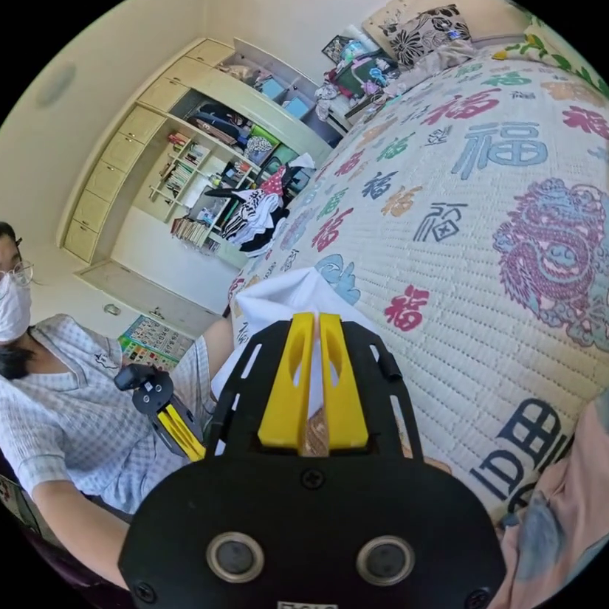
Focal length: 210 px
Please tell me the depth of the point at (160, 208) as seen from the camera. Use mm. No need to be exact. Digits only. 2137
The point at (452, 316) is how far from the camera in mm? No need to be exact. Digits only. 130
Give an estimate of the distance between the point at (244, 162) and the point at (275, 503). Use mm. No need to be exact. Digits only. 2482
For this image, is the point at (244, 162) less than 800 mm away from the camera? No.
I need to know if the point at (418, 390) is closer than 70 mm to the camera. No.
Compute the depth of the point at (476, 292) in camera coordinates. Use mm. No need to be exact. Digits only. 121
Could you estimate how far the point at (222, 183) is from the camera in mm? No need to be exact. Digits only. 2100
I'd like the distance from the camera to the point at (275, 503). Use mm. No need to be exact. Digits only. 35
